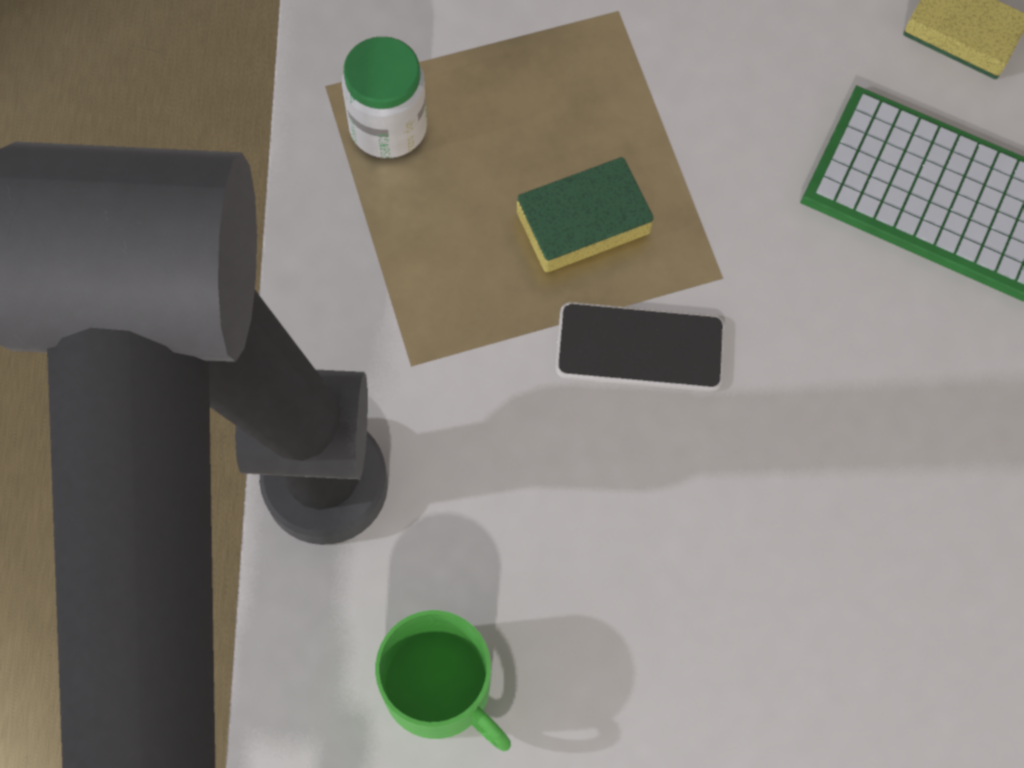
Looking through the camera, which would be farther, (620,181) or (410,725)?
(620,181)

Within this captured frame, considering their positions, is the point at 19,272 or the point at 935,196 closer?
the point at 19,272

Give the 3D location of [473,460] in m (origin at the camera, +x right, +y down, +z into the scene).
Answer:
(-0.032, 0.064, 1.228)

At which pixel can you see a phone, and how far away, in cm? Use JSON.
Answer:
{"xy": [640, 347], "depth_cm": 125.6}

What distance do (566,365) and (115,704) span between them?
2.414 ft

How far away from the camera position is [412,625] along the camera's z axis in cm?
112.3

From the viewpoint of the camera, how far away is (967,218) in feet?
4.260

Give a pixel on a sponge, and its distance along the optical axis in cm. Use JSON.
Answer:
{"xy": [584, 214], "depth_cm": 127.3}

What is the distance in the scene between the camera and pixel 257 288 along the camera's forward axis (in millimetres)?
2075

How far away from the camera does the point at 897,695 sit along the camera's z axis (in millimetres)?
1169

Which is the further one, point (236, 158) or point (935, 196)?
point (935, 196)

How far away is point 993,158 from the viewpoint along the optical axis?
1.316 metres

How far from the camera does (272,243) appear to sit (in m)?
1.292

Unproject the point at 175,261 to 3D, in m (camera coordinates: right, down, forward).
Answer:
(-0.118, -0.043, 0.514)

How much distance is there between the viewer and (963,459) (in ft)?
4.058

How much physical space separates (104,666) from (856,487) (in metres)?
0.808

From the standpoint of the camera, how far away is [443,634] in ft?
3.851

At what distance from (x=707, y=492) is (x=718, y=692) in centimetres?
16.5

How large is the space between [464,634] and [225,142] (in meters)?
1.213
